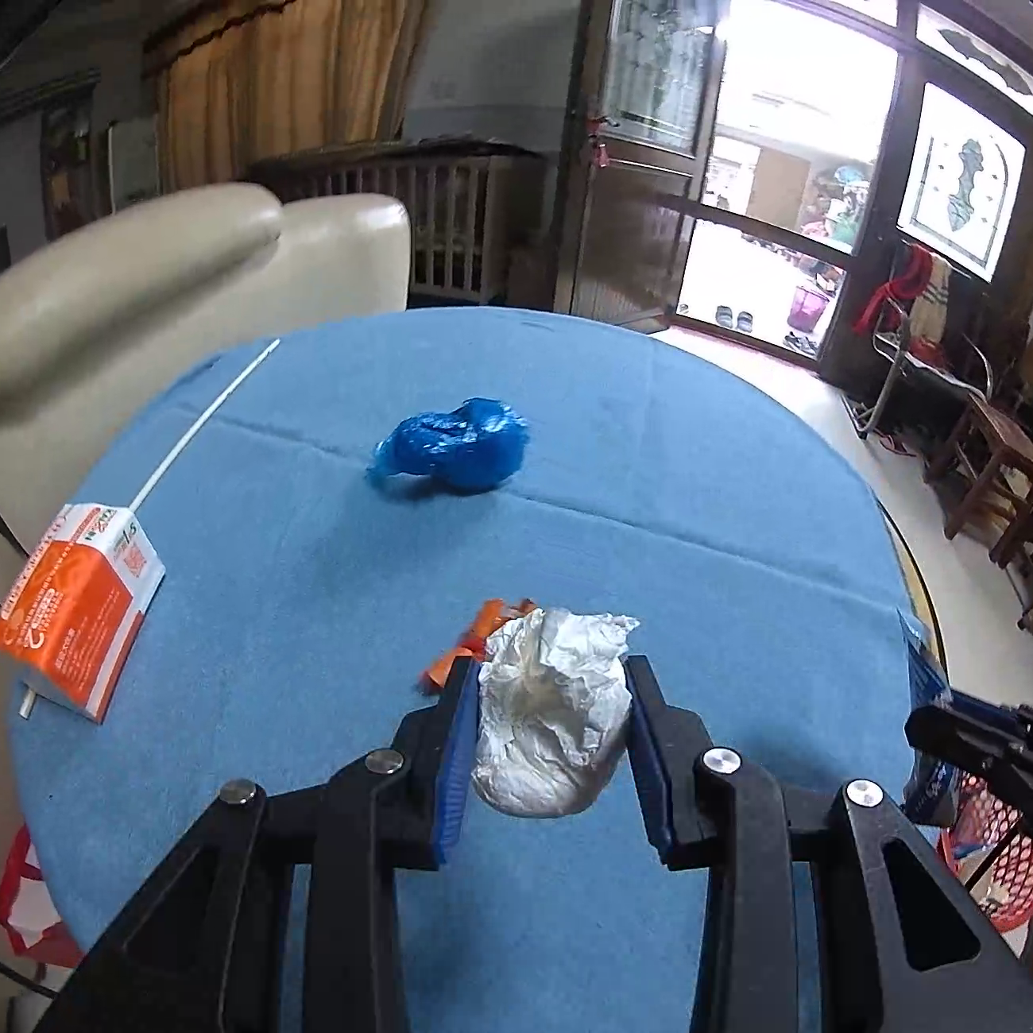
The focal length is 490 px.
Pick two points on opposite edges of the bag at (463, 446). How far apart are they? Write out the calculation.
Actual span ~ 11.6 cm
Edge pixels: (376, 446), (526, 446)
Apparent span = 526 - 376 = 150 px
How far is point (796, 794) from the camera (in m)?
0.071
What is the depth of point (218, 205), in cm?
40.4
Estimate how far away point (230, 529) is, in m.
0.325
